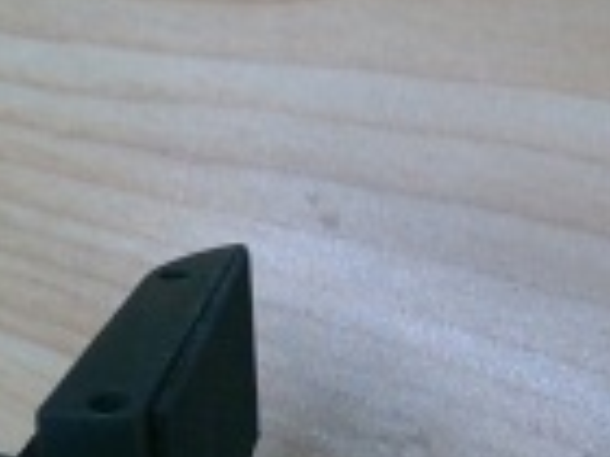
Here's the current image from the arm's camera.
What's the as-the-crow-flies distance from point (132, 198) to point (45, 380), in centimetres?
~2.8 centimetres

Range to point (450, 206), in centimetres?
~12.7 centimetres

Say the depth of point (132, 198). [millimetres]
~136 millimetres

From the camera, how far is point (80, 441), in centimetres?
~6.8 centimetres

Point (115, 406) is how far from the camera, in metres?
~0.071 metres

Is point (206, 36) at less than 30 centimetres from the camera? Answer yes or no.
Yes

